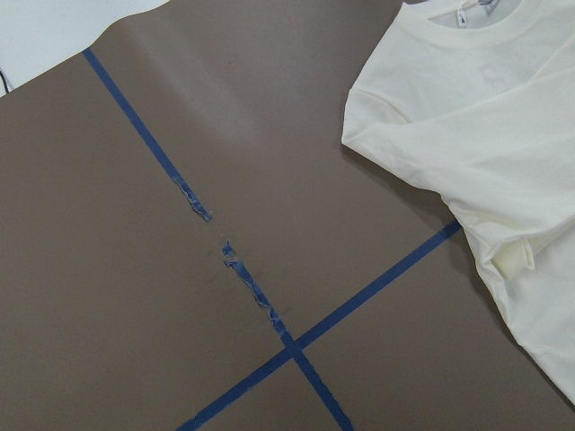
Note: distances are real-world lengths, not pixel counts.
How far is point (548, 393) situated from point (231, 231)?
30.9cm

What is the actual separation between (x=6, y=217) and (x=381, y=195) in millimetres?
370

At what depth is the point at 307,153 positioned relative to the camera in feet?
1.393

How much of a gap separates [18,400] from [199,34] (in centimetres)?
40.6

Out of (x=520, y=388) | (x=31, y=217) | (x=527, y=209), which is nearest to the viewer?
(x=520, y=388)

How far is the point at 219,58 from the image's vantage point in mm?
462

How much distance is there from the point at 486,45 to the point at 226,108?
0.293m

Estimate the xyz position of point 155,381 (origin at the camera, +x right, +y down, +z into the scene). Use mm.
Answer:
(-114, 141, 361)

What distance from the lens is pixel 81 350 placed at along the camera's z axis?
0.370 meters

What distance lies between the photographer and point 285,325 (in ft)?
1.220

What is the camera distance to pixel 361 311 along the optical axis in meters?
0.374

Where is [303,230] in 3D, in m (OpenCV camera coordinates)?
(0.015, 0.012, 0.399)

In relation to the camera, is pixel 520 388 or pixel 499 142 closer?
pixel 520 388

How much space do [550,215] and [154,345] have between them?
378 millimetres

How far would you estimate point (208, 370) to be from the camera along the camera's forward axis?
0.362 m

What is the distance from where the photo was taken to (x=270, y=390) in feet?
1.167

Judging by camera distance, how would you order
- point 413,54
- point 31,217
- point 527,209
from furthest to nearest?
point 413,54
point 31,217
point 527,209

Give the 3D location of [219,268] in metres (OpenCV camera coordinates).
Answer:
(-0.064, 0.048, 0.390)

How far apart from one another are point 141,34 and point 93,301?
0.300 m

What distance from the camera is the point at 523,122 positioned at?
0.425 metres

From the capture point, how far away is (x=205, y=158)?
425mm

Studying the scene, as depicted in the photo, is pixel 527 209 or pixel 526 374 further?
pixel 527 209

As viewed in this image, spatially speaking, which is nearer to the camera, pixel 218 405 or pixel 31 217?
pixel 218 405
